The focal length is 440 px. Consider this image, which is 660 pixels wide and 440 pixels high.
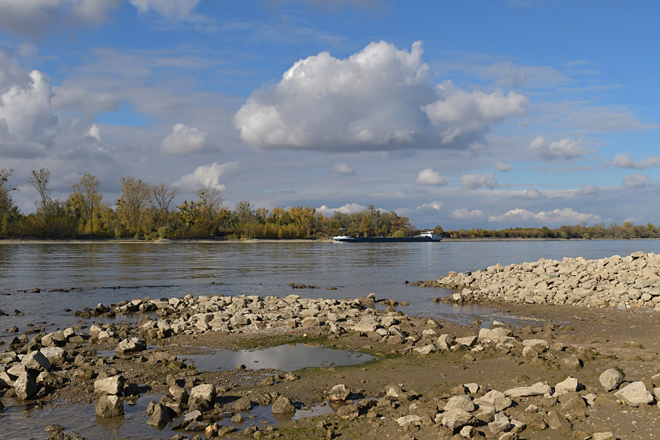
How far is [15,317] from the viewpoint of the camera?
16859 millimetres

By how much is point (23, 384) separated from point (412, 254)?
65329 mm

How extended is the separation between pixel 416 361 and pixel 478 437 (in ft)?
14.1

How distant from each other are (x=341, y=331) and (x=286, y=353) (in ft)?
8.06

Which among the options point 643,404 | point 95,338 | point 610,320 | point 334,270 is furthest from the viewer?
point 334,270

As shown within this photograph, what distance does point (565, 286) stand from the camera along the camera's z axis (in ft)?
66.0

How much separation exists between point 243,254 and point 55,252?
2598 cm

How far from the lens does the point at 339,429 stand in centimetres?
679

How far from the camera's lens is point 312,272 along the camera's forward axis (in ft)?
121

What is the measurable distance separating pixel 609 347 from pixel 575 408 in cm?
533

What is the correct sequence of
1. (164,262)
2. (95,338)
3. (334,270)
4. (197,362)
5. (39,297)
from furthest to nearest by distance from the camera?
(164,262) > (334,270) > (39,297) > (95,338) > (197,362)

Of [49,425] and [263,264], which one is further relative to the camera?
[263,264]

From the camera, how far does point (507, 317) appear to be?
1694 cm

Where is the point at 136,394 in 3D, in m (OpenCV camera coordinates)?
(-3.66, 3.30, 8.38)

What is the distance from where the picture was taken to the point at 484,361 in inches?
401

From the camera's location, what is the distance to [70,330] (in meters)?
12.9

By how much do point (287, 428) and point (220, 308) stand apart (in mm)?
10955

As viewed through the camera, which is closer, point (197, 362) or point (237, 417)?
point (237, 417)

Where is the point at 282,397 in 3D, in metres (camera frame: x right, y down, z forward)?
(-0.81, 3.05, 7.63)

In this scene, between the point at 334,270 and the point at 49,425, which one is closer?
the point at 49,425

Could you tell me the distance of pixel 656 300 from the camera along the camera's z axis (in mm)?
17234

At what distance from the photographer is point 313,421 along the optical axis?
7.06 m

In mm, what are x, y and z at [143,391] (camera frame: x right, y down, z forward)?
(-3615, 3327, 8609)
